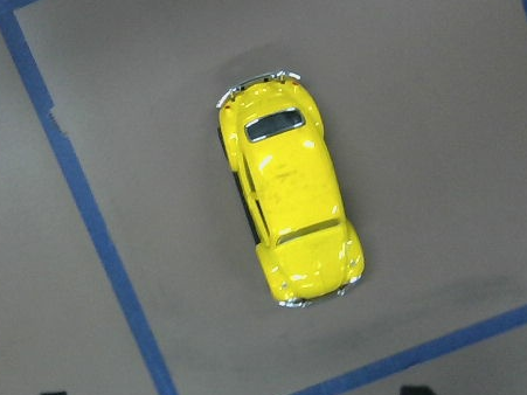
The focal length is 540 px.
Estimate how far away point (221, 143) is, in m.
0.27
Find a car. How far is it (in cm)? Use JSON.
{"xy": [292, 207], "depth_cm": 24.3}
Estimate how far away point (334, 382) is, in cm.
28.7
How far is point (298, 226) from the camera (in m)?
0.25
